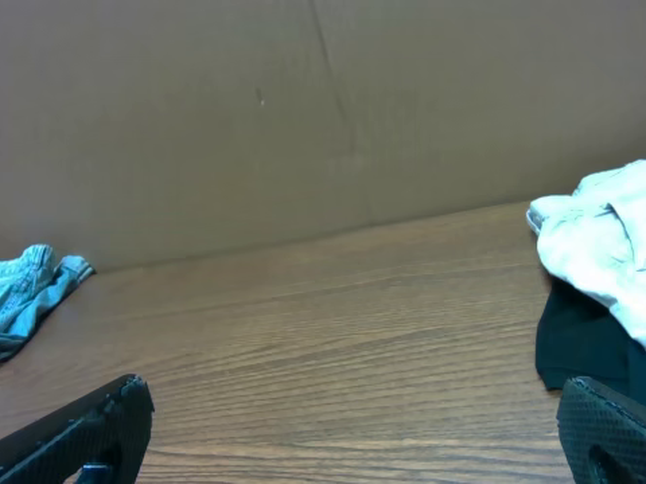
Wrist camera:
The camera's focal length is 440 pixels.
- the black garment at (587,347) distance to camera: 317 millimeters
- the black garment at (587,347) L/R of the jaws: Right
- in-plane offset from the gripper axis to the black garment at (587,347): Right 169 millimeters; down 132 millimeters
